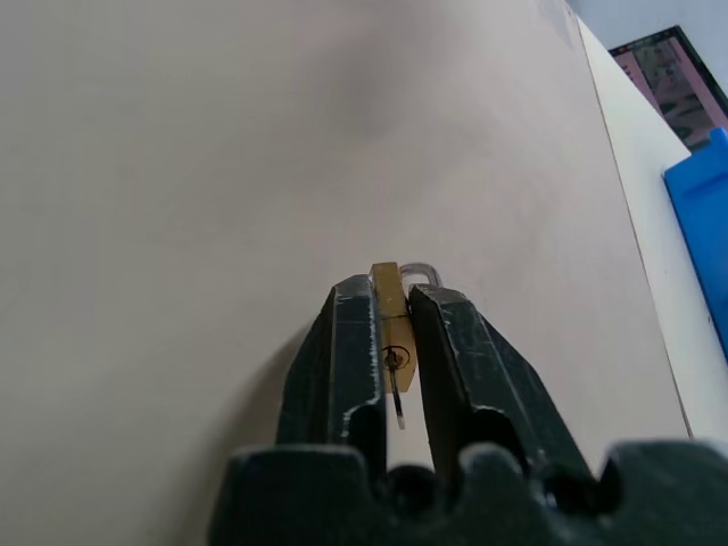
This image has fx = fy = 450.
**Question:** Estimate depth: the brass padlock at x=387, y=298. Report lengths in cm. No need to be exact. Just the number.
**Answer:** 10

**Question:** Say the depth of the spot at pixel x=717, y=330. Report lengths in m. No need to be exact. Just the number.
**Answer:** 0.37

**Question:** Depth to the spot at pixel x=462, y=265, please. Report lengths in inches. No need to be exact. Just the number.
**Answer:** 7

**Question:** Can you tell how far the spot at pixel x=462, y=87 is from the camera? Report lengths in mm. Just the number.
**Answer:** 238

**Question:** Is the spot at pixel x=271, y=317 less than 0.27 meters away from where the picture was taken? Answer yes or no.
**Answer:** yes

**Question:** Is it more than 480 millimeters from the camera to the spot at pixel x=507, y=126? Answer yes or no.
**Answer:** no

